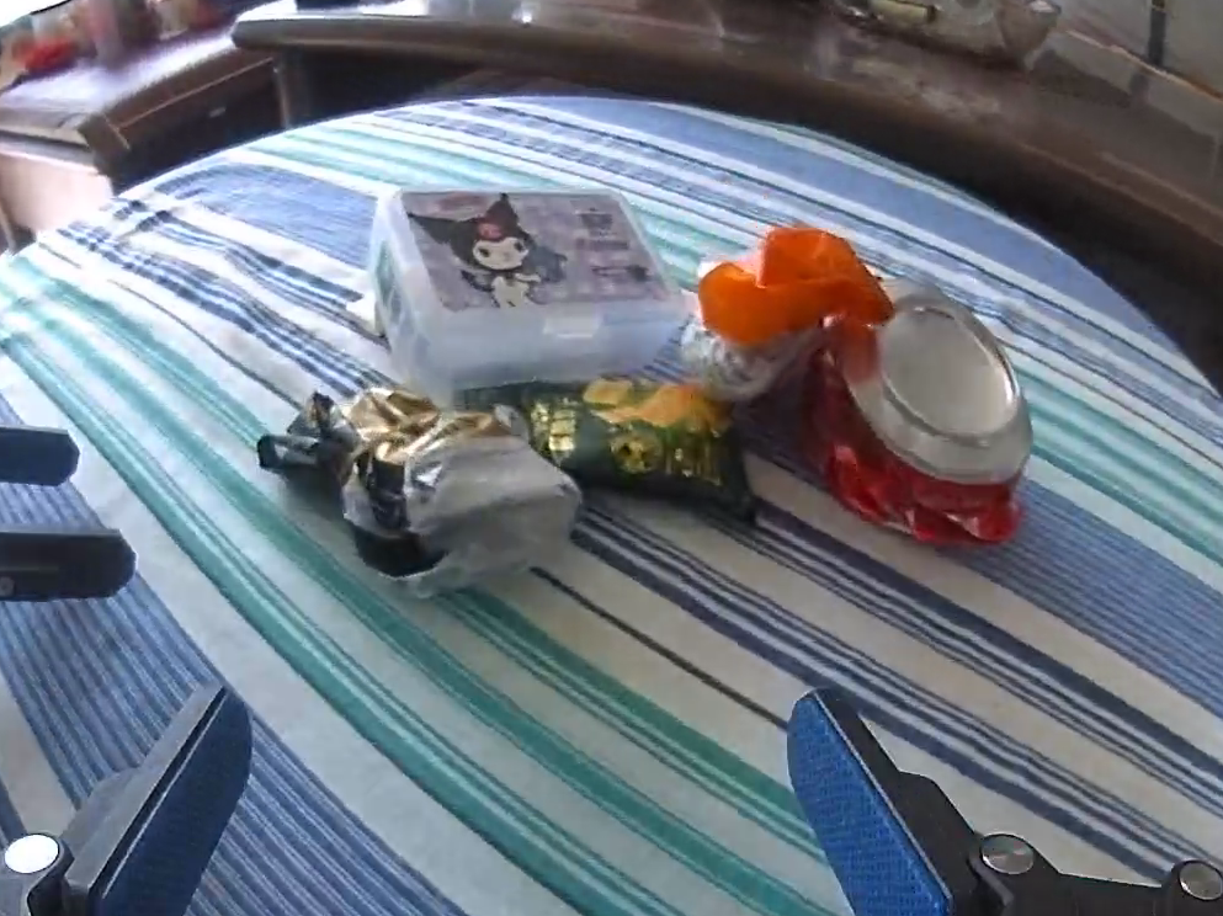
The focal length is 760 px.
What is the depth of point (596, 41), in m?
0.462
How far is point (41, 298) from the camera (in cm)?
31.7
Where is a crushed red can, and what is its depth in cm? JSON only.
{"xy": [914, 417], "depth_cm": 16.8}
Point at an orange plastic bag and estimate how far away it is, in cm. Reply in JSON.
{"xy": [804, 278], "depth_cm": 16.0}
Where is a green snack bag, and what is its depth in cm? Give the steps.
Location: (633, 435)
Endpoints: (527, 411), (742, 457)
Span in pixels = √((742 − 527)² + (457 − 411)²) = 220 px
Physical span ≈ 6.3 cm
Distance = focal length × physical span ÷ span in pixels = 760 × 6.3 ÷ 220 = 21.8 cm
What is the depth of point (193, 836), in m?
0.088
